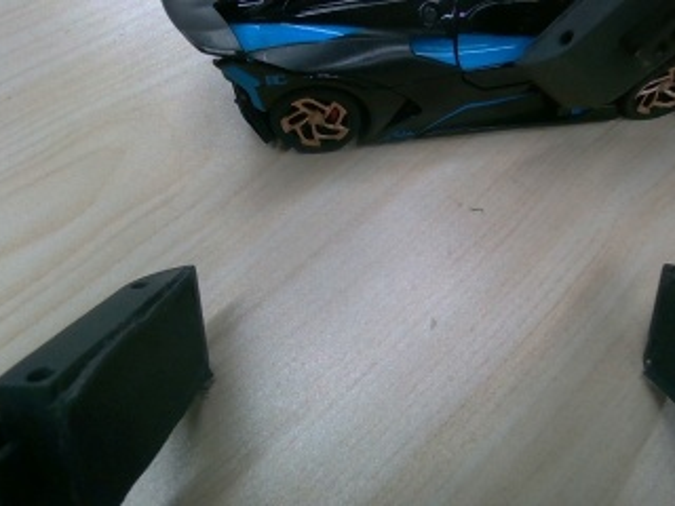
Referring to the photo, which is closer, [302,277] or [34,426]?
[34,426]

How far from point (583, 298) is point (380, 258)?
0.154ft

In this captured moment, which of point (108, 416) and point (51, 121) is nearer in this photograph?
point (108, 416)

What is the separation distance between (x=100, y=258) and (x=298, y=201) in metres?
0.048

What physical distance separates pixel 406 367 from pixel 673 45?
0.283 ft

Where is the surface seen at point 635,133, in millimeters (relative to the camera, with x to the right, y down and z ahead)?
(82, -33, 118)

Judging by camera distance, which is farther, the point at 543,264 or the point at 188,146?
the point at 188,146

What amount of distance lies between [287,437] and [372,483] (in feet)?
0.061

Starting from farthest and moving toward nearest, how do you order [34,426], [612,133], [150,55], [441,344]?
[150,55] > [612,133] > [441,344] > [34,426]

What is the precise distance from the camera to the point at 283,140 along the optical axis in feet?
0.387

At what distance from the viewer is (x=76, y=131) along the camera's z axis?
0.432ft

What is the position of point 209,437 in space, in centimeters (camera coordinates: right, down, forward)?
(-2.5, 3.6, 9.3)

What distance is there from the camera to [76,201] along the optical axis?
0.121 m

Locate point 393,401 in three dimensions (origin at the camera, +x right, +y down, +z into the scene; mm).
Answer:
(12, 30, 92)

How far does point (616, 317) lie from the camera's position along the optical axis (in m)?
0.096

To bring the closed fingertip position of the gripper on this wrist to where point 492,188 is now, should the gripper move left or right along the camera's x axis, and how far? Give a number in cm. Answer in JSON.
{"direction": "right", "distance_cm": 1.9}

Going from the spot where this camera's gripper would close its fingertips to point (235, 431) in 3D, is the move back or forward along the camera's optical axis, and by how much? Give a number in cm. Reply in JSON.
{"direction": "back", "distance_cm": 1.9}

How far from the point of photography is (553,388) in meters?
0.091

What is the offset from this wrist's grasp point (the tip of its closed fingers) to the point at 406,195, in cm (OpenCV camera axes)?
(-0.3, -2.2, 0.2)

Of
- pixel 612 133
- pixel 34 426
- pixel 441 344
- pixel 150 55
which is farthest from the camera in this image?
pixel 150 55

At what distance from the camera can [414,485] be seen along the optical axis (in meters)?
0.085

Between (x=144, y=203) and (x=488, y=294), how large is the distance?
87 millimetres

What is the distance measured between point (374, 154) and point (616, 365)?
0.249 ft

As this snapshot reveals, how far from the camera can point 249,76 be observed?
10.4cm

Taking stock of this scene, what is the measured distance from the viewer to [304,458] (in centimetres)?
8.9

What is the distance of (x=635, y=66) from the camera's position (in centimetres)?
9.1

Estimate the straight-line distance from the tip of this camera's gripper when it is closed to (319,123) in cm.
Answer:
4.6
